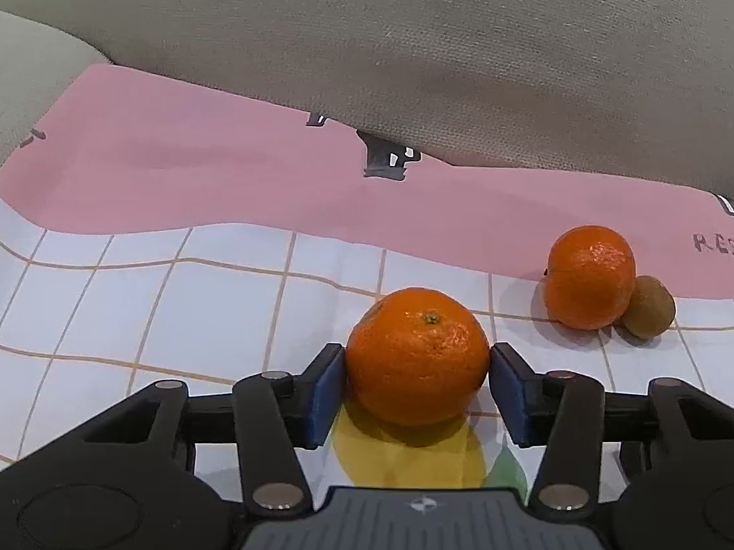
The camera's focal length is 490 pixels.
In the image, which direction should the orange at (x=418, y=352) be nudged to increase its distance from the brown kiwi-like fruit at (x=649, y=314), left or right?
left

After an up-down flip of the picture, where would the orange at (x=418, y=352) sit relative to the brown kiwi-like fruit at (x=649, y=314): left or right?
left

